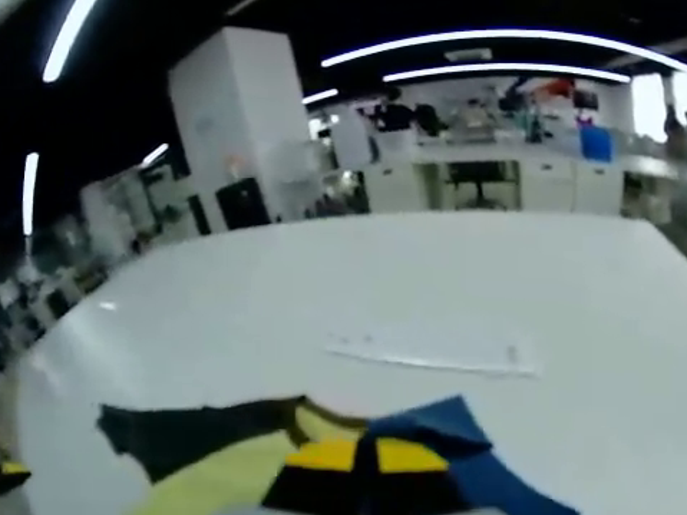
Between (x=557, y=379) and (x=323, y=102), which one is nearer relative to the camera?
(x=557, y=379)

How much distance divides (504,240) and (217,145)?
2816 mm

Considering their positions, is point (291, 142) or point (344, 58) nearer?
point (291, 142)

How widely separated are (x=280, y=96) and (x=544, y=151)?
2578 millimetres

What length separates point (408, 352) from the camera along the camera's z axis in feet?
1.237

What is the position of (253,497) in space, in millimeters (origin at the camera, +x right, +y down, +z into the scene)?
(-94, 232, 219)

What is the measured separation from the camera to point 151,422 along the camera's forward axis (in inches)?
13.17

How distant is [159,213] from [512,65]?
7.742 m

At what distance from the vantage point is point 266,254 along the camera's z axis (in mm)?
883

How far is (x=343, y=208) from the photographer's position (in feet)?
9.408

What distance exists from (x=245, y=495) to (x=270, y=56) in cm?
349.3

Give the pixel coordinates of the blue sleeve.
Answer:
(461, 464)

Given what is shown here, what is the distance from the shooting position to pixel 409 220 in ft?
2.836

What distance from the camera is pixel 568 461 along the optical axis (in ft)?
0.561

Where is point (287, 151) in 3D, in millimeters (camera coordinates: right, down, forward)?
(-575, -1101, 2942)

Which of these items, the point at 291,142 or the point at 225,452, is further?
the point at 291,142

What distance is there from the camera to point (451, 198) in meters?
3.040

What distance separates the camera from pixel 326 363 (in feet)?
1.298
